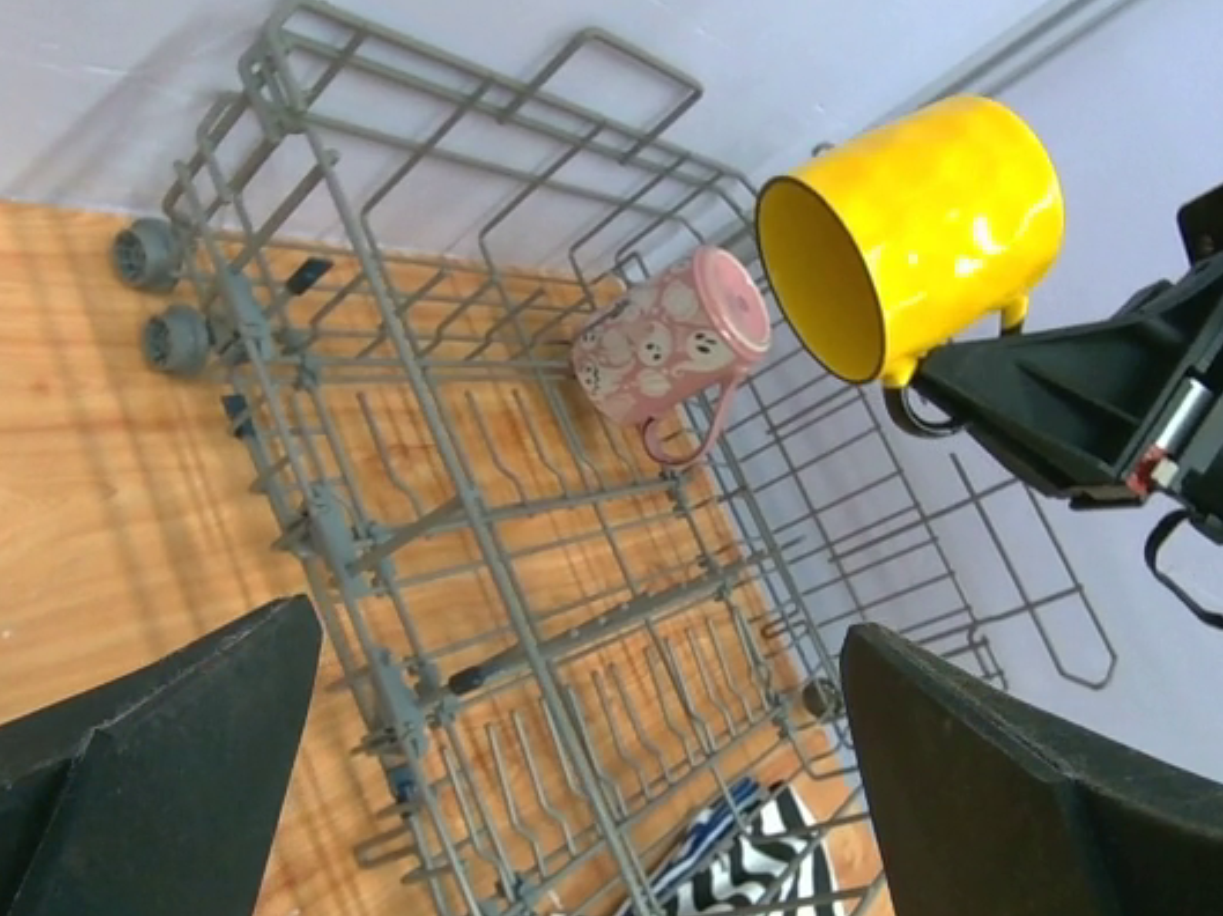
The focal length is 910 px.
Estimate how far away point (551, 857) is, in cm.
45.7
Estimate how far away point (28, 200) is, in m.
0.42
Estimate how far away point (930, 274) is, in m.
0.32
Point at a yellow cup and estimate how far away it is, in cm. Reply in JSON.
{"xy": [918, 230], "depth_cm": 31.6}
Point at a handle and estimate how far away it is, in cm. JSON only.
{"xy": [662, 456], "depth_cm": 67.1}
